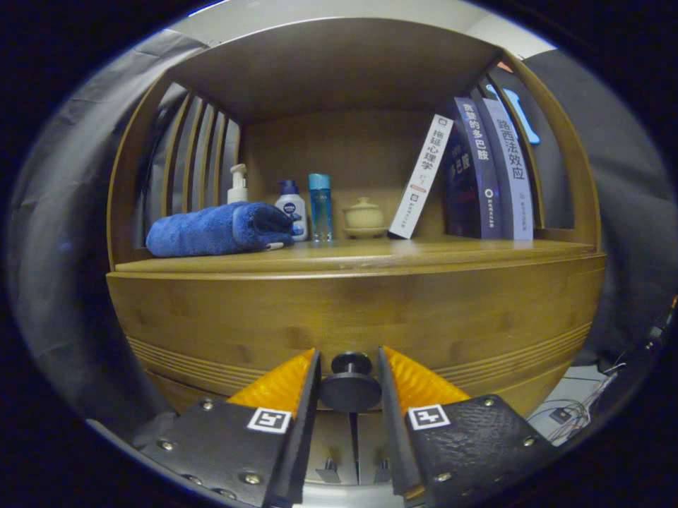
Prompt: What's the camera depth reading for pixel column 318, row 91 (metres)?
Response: 0.376

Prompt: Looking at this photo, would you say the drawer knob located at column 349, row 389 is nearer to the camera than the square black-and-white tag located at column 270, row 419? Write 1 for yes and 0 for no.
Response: 0

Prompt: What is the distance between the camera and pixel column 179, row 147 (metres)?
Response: 0.288

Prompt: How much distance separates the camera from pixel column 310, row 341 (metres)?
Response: 0.162

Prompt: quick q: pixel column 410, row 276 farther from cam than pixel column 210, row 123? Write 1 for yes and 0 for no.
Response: 0

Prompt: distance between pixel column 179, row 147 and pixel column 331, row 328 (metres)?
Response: 0.408

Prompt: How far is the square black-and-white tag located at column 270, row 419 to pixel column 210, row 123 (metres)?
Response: 0.522

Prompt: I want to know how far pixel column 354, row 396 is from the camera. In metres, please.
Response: 0.109

